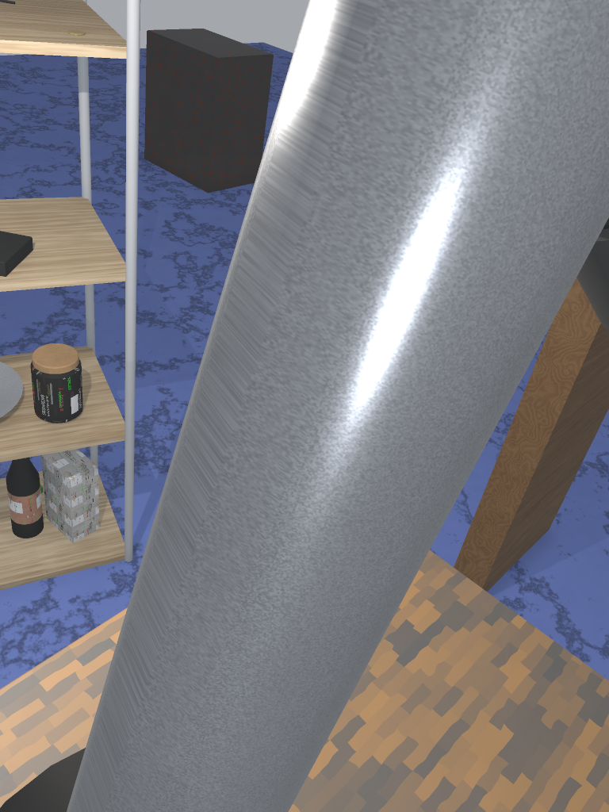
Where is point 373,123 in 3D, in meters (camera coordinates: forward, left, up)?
(0.105, -0.010, 0.040)

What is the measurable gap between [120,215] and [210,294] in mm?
653

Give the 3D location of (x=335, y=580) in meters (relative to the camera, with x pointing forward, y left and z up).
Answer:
(0.140, -0.006, -0.033)

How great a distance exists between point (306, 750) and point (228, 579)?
0.195 ft

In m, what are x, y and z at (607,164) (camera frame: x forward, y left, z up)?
(0.108, -0.044, 0.036)

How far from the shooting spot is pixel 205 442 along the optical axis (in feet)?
0.464

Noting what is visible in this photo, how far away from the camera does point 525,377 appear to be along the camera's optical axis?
7.463 feet

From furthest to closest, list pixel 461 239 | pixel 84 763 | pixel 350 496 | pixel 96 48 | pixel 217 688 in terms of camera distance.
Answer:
pixel 96 48, pixel 84 763, pixel 217 688, pixel 350 496, pixel 461 239

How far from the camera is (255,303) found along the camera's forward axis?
12.6 centimetres

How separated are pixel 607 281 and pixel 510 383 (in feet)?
0.520

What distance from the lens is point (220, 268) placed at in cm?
255.3

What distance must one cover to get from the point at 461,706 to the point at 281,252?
51.5 centimetres

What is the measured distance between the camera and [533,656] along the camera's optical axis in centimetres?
59.9

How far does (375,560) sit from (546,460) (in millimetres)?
1263

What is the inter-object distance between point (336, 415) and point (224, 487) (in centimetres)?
2.9

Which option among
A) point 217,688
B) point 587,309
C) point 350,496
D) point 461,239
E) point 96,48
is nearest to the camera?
point 461,239

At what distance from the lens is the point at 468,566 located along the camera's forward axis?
4.900ft

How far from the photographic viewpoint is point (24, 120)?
11.371ft

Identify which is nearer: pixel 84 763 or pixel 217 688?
pixel 217 688

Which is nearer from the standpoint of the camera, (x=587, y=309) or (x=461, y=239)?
(x=461, y=239)

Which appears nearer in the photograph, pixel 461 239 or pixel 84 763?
pixel 461 239

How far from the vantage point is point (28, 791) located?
0.809 ft

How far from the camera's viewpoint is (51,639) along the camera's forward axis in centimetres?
131.1
